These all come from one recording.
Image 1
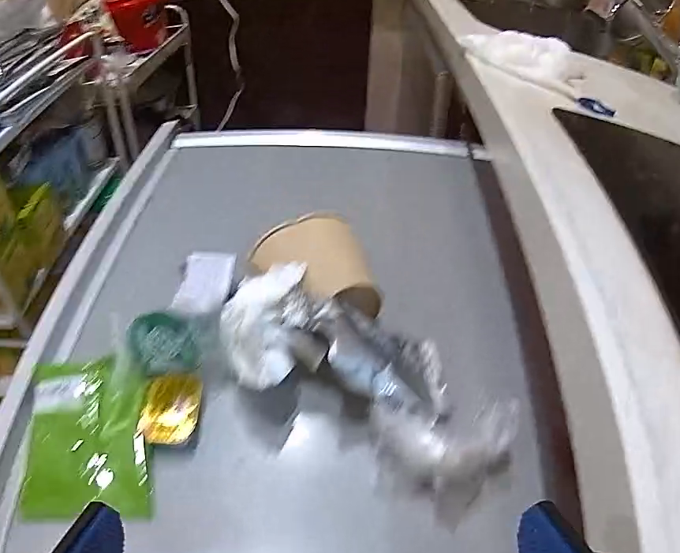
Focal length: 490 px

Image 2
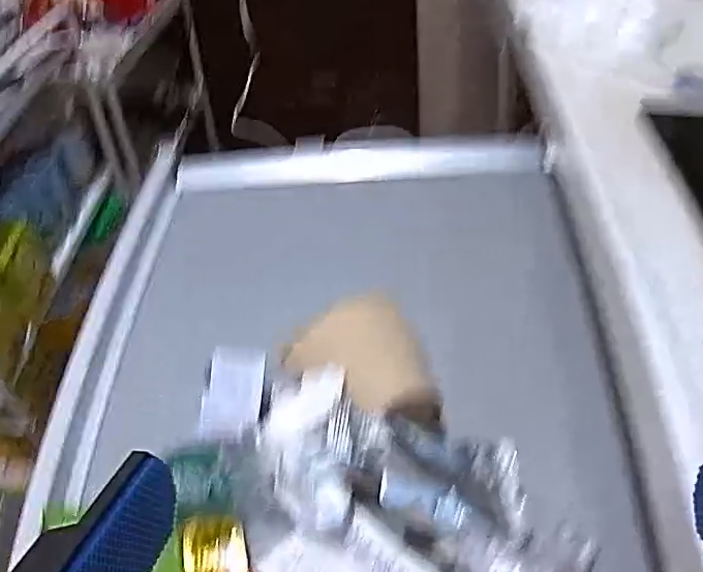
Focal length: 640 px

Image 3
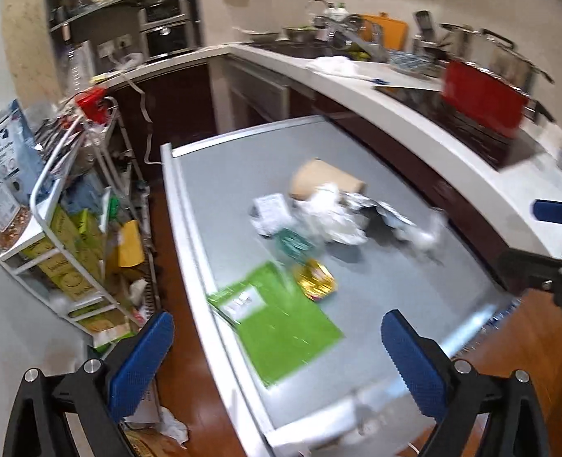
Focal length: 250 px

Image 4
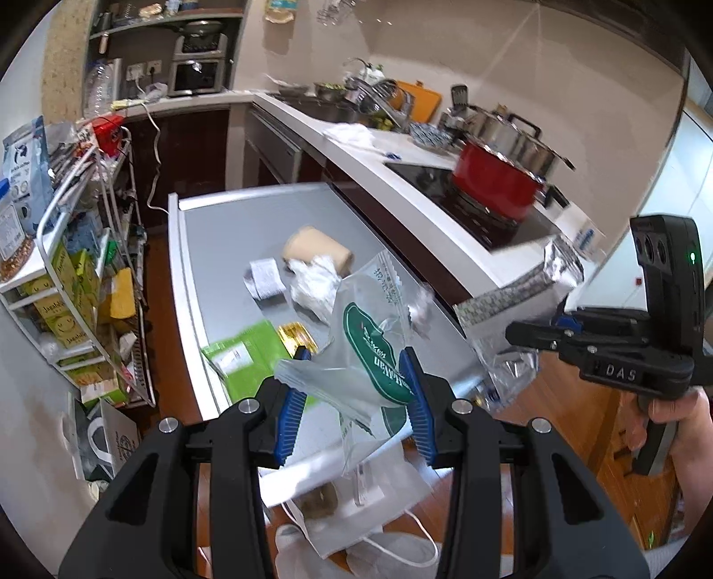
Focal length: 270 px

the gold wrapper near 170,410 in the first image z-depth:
28.3 cm
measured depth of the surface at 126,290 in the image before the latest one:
73.0 cm
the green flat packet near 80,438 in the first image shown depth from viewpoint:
26.5 cm
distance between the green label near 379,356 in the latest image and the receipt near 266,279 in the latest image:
30.2 cm
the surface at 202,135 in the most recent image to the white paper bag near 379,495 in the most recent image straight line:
158.5 cm
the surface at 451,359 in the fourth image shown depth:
37.1 cm
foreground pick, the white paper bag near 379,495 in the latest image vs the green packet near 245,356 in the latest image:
The green packet
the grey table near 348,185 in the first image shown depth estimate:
49.7 cm
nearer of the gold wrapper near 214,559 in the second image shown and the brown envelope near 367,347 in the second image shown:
The gold wrapper
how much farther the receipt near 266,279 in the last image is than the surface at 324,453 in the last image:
12.4 cm
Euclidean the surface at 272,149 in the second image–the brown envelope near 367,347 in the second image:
134.2 cm
